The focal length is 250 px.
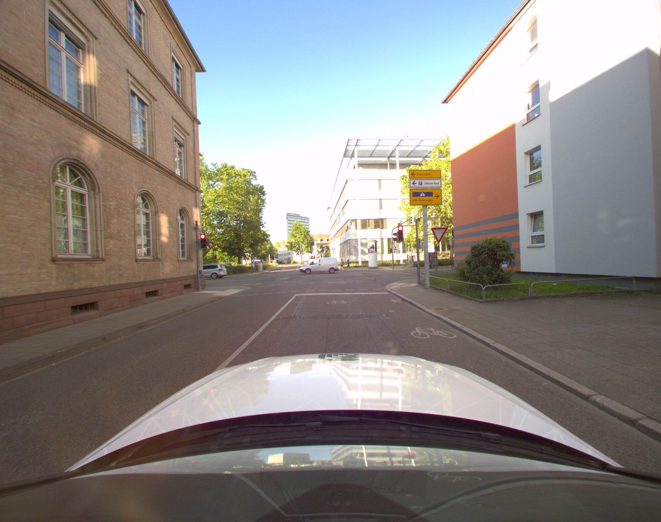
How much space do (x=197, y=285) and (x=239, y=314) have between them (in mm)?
8187

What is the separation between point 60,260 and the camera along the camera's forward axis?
6.47 meters

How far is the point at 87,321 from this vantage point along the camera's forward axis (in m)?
7.04

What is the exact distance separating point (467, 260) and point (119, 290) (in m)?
12.5

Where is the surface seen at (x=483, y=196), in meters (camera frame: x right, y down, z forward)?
(8.48, -3.58, 14.16)

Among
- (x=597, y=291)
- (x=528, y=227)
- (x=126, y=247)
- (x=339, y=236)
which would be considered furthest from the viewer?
(x=339, y=236)

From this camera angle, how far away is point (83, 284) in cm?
716

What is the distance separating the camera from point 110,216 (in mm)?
8252

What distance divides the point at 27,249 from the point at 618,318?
13057mm

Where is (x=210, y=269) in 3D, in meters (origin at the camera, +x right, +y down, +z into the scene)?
(-13.93, 1.09, 27.60)

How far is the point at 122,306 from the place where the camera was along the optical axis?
8.45 m

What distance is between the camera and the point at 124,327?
6.31 metres

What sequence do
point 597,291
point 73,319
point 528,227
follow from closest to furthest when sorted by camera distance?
point 73,319, point 597,291, point 528,227

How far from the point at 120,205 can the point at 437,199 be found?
12484 mm

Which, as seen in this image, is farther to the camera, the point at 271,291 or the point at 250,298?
the point at 271,291

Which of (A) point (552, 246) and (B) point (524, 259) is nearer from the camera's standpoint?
(A) point (552, 246)

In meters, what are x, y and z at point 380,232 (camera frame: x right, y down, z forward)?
(8.65, -5.22, 47.57)

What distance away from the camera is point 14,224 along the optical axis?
18.2 feet

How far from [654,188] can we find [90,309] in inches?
673

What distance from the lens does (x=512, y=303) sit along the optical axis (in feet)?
23.6

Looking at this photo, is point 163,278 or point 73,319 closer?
point 73,319

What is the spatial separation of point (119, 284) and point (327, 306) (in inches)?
284

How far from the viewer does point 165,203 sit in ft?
38.1
